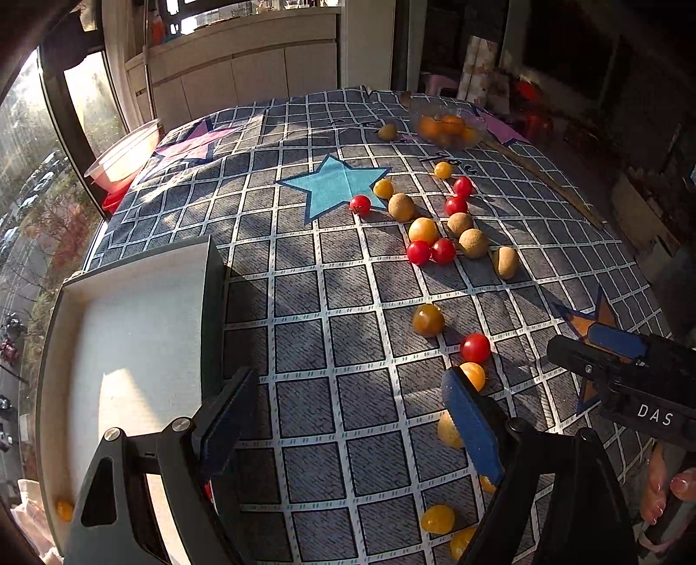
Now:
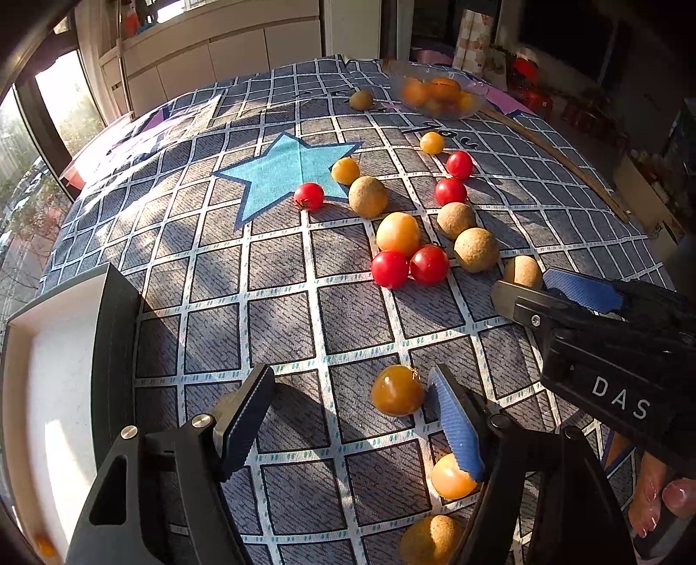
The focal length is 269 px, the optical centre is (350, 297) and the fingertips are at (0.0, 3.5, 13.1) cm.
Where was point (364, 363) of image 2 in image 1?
[405, 308]
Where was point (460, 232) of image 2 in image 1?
[462, 231]
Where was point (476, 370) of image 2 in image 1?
[476, 316]
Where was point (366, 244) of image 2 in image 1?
[401, 238]
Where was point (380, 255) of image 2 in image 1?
[412, 244]
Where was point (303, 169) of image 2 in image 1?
[350, 185]
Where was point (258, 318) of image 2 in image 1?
[332, 280]
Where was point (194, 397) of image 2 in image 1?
[283, 332]
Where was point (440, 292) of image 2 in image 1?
[450, 269]
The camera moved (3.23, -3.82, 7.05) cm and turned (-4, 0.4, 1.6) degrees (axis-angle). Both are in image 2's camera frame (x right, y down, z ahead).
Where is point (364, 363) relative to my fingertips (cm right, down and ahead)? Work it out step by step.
Same point in image 1: (405, 308)
Lens distortion: small
Corrected for the turn = (405, 308) rotated by (4, -0.4, -1.6) degrees = (403, 288)
Parallax in y = 288 − 363 = -75 px
Pixels from centre = 288 − 297 = -9 px
Depth = (focal length × move down − pixels from centre × move ahead) / parallax = (269 × (-3.82) − (-9) × 7.05) / (-75) = (-1027.58 − (-63.45)) / (-75) = -964.13 / (-75) = 12.9 cm
Right of the camera = (x − centre x) × depth / focal length = (364 − 350) × 12.9 / 269 = 0.7 cm
Down from the camera = (y − centre y) × depth / focal length = (363 − 297) × 12.9 / 269 = 3.2 cm
Offset = (right, down, depth) − fingertips = (0.7, 3.2, 12.9) − (0.0, 3.5, 13.1) = (0.7, -0.3, -0.2) cm
Would the fingertips close on that exact spot? yes
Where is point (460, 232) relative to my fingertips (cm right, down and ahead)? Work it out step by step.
Same point in image 1: (462, 231)
Lens distortion: too large to triangulate
Depth ≈ 14.7 cm
Right of the camera ≈ 6.5 cm
Down from the camera ≈ -3.8 cm
Offset = (right, down, depth) − fingertips = (6.5, -3.8, 14.7) − (0.0, 3.5, 13.1) = (6.5, -7.3, 1.6) cm
Would the fingertips close on that exact spot? no
